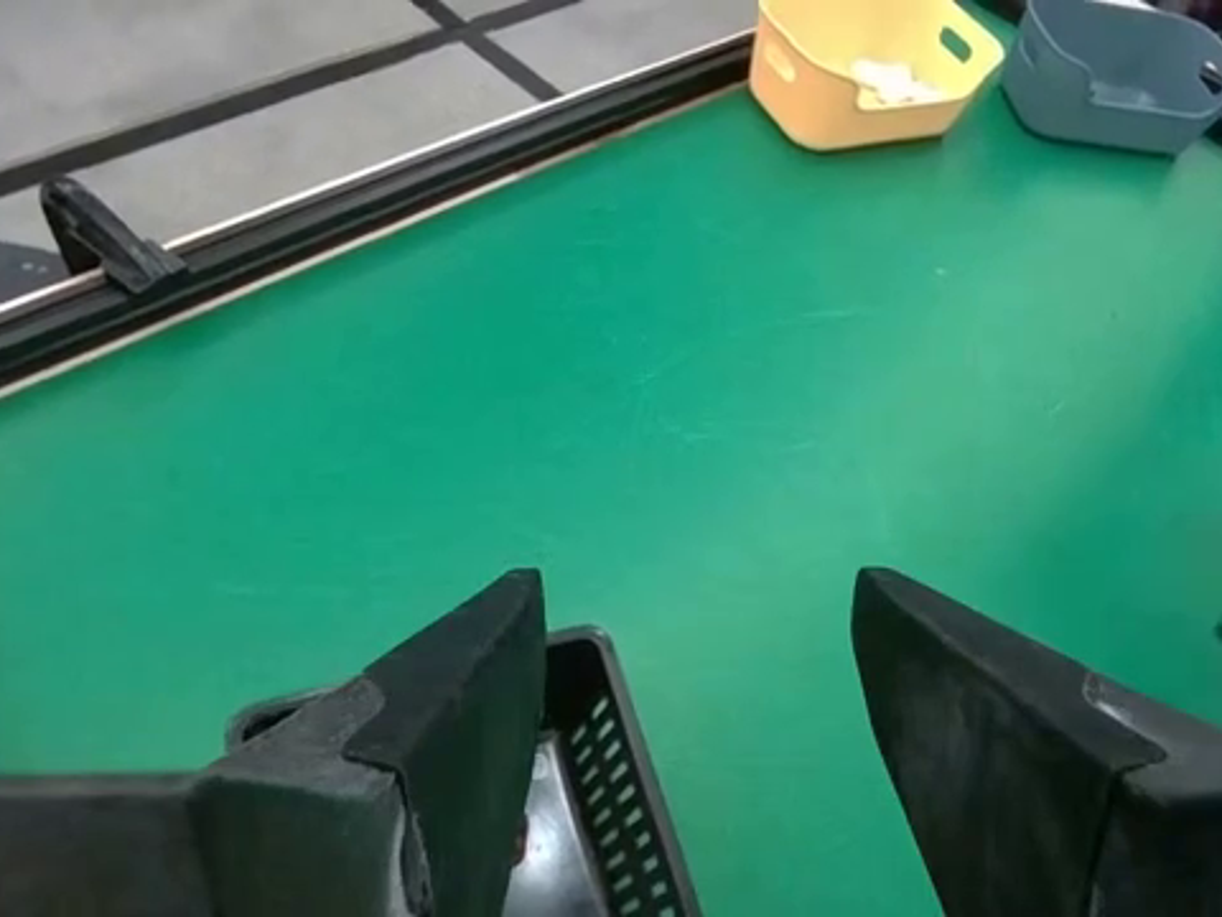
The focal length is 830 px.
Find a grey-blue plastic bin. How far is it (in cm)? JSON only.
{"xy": [1134, 49], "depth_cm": 64.9}
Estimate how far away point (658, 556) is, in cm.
35.2
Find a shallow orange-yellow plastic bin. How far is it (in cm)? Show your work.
Pixel: (948, 42)
Opposite edges: (752, 75), (986, 75)
Size in the image = 986 − 752 = 234 px
Actual size ≈ 16.4 cm
Distance = focal length × actual size / size in the image = 830 × 16.4 / 234 = 58.2 cm
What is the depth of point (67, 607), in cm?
29.6
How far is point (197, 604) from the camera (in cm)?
30.5
